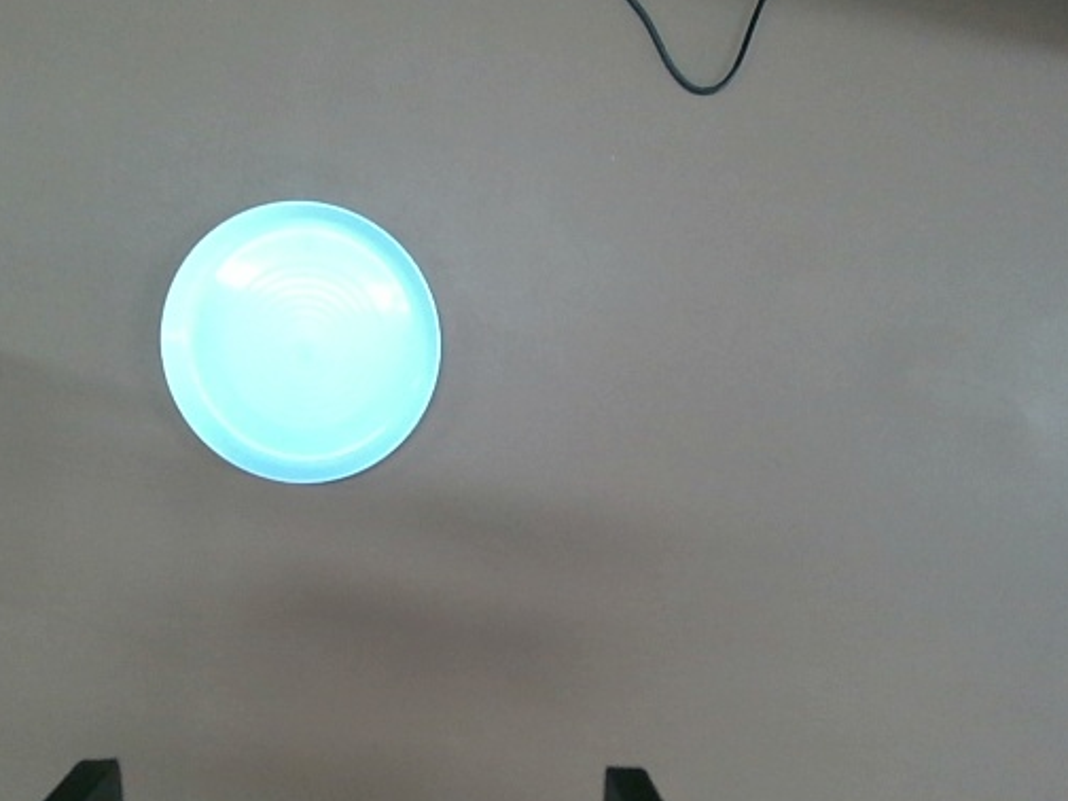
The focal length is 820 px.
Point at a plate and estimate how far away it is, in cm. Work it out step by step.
Position in the image: (299, 325)
Edge pixels: (300, 202), (300, 482)
Size in pixels = 482 − 202 = 280 px
True size ≈ 18.6 cm
Distance from the camera = focal length × true size / size in pixels = 820 × 18.6 / 280 = 54.5 cm
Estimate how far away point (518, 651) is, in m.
0.60
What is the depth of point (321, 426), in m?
0.57
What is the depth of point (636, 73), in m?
0.54
